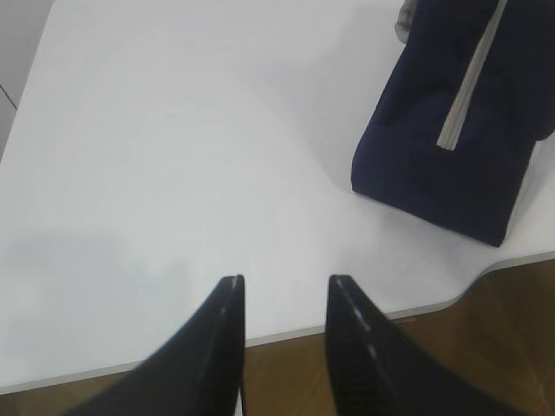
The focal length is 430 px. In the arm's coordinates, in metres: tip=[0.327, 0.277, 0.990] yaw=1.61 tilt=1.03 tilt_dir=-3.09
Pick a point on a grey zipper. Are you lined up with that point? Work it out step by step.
Grey zipper: at (449, 134)
Going straight down, the gripper lands: below the image
Offset right in the image: about 0.116 m
Offset up in the image: about 0.173 m
Image right, in the arm's axes = (cos(yaw), sin(yaw)) = (cos(1.61), sin(1.61)) = (-0.039, 0.999)
Image up, in the arm's axes = (-sin(yaw), cos(yaw)) = (-0.999, -0.039)
Move = offset right * image right + offset up * image up = 0.116 * (-0.039, 0.999) + 0.173 * (-0.999, -0.039) = (-0.177, 0.109) m
Goal = tip + move = (0.327, 0.277) + (-0.177, 0.109) = (0.150, 0.386) m
Length of the move = sqrt((-0.177)^2 + 0.109^2) = 0.208 m
Lined up (within 0.02 m)? 0.208 >= 0.02, so no
